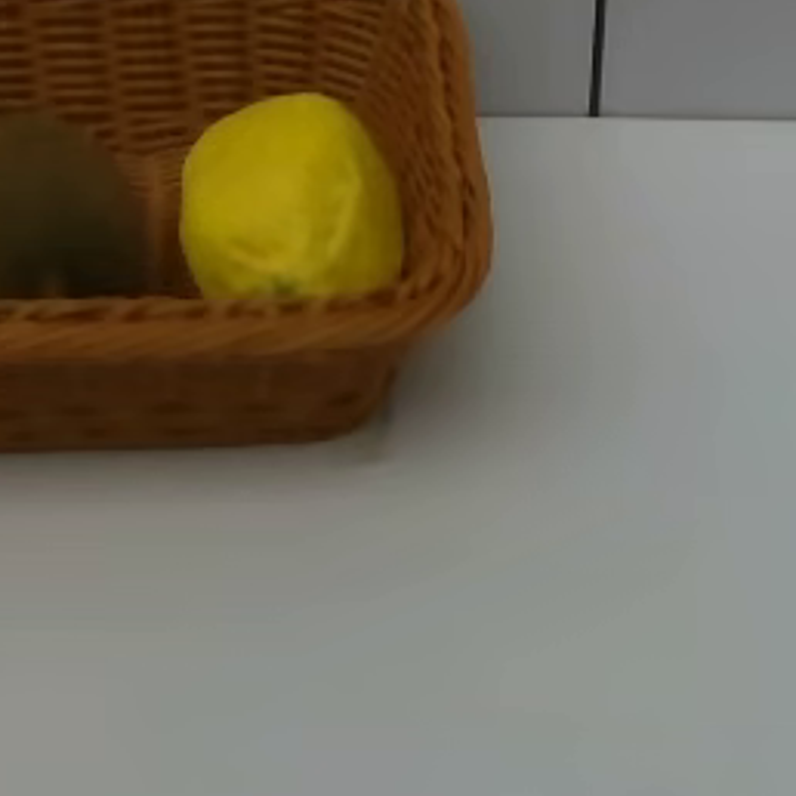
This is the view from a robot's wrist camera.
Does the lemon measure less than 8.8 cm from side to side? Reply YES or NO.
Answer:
YES.
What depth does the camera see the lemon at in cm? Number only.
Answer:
46.5
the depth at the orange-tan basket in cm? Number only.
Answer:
54.7
